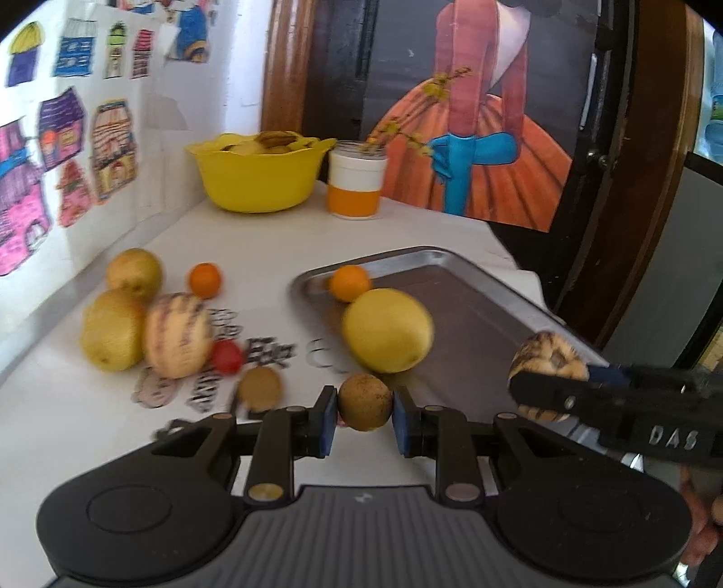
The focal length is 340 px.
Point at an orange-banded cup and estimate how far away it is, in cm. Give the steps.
Pixel: (356, 185)
Endpoints: (327, 178), (383, 181)
Size in pixels = sqrt((383 - 327)**2 + (181 - 178)**2) = 56 px
Actual size ~ 7.9 cm
Distance from the camera = focal length * actual size / size in pixels = 340 * 7.9 / 56 = 48.0 cm
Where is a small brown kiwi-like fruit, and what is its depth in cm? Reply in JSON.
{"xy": [365, 402], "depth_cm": 13.7}
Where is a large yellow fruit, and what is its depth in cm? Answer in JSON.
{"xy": [387, 329], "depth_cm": 21.2}
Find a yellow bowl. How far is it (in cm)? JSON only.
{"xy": [257, 181], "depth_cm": 38.8}
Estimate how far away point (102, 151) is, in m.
0.220
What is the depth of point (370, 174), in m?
0.432
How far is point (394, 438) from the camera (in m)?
0.191
